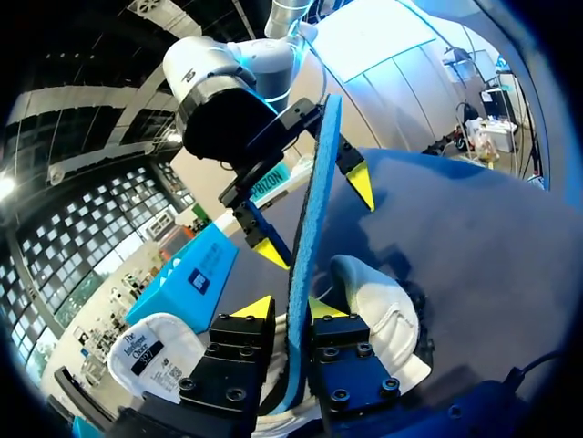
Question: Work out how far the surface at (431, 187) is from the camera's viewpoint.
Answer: The surface at (431, 187) sits about 276 mm away.

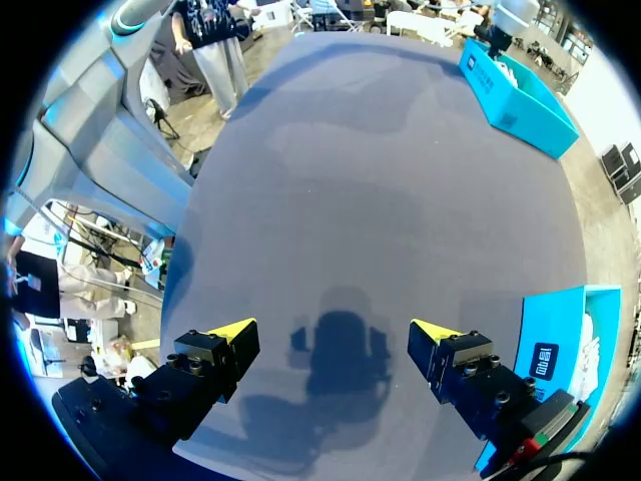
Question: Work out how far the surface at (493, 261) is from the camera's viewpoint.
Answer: The surface at (493, 261) sits about 272 mm away.

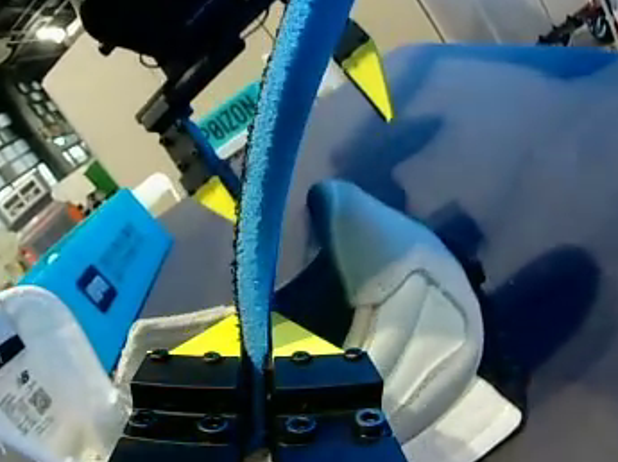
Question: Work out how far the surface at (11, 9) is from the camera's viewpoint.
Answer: The surface at (11, 9) sits about 5423 mm away.

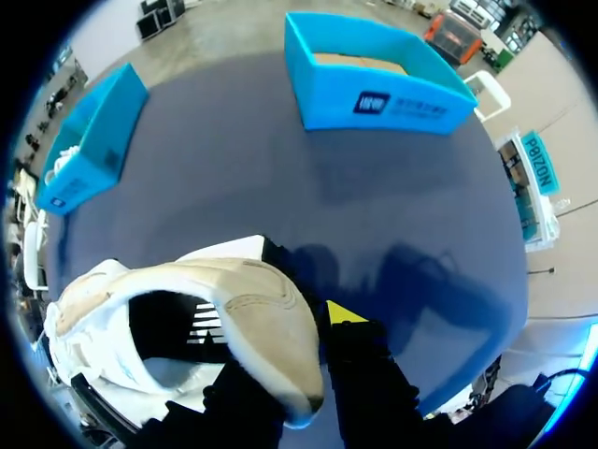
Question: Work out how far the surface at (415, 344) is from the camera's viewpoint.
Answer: The surface at (415, 344) sits about 263 mm away.

